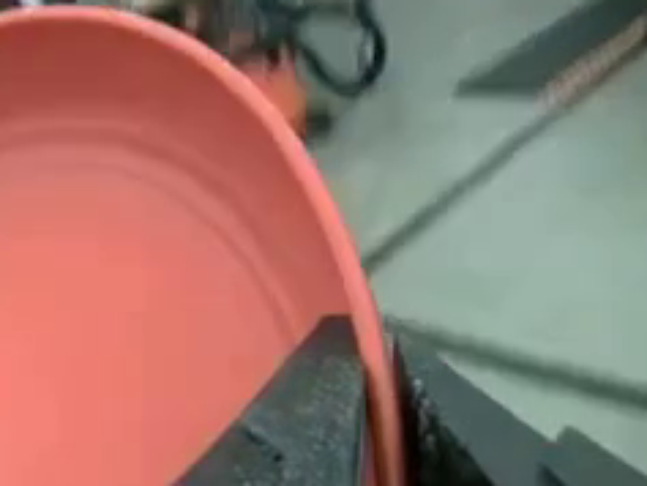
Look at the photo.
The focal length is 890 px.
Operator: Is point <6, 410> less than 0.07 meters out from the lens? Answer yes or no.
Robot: No
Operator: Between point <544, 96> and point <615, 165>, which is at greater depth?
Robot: point <544, 96>
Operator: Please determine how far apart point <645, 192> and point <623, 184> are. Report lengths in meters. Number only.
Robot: 0.08
